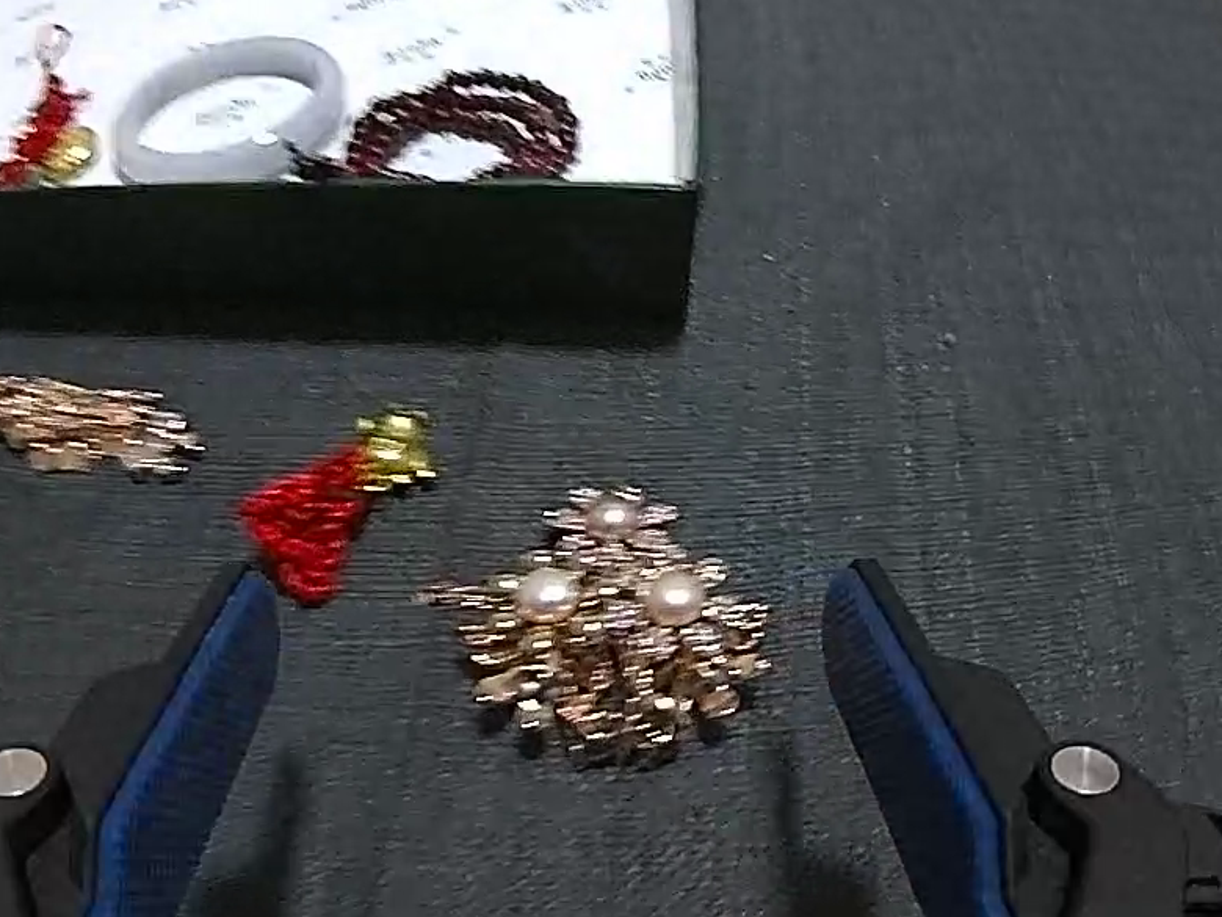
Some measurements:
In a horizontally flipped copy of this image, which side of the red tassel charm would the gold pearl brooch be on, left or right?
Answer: left
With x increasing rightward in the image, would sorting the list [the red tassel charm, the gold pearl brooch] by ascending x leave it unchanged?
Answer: yes
